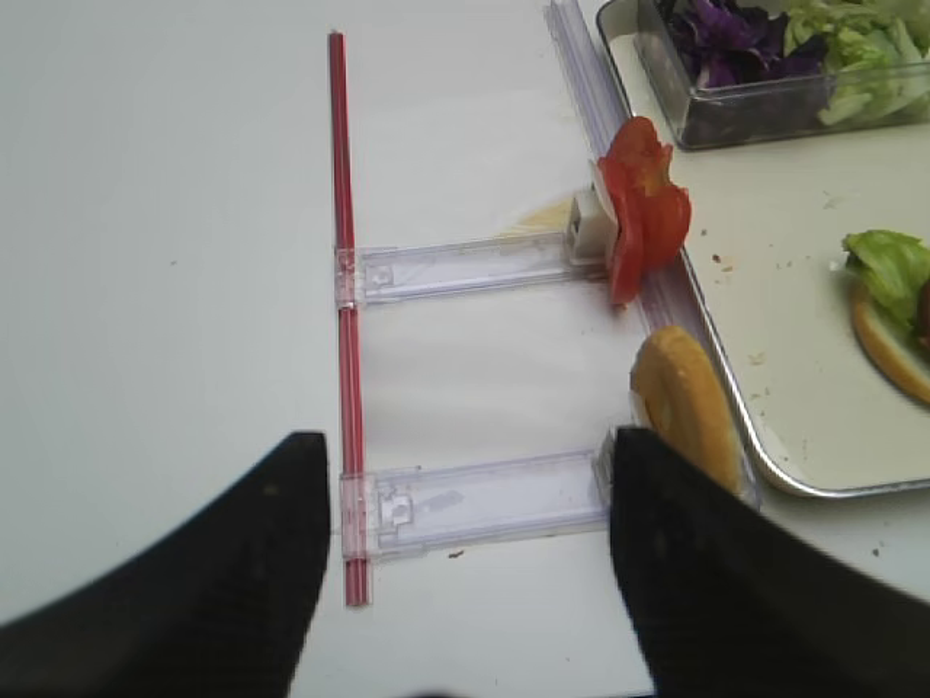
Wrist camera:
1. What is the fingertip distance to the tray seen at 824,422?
0.286 m
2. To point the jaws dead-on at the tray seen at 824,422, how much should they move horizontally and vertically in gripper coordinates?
right by 0.175 m; down by 0.105 m
